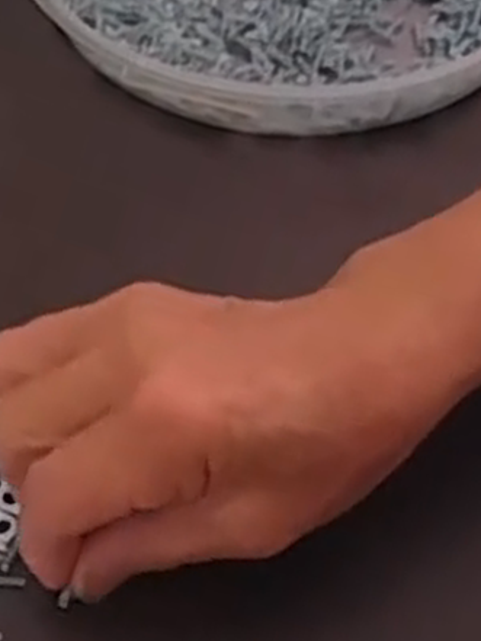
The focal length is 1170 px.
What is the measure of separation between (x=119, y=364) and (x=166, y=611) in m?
0.087

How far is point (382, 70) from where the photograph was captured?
1.507 ft

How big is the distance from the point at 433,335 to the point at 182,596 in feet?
0.355

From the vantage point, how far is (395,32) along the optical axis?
1.560ft

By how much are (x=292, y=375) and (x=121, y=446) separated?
0.046m

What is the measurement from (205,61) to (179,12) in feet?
0.092

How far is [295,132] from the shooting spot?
1.444 ft

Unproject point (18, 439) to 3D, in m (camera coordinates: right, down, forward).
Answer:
(-0.059, 0.031, 0.305)

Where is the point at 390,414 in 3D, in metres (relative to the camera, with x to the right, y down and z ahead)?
(0.037, 0.024, 0.295)

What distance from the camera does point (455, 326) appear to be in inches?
12.03

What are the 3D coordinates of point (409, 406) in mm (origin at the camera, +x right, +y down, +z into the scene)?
(42, 21, 297)

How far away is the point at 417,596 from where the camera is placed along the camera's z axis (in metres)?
0.344

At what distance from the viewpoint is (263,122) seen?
0.437 metres

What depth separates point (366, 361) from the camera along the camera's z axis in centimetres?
29.7

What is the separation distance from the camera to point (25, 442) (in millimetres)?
304

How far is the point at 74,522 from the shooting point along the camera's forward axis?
0.951 feet

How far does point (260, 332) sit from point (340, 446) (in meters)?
0.035

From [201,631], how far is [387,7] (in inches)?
10.70
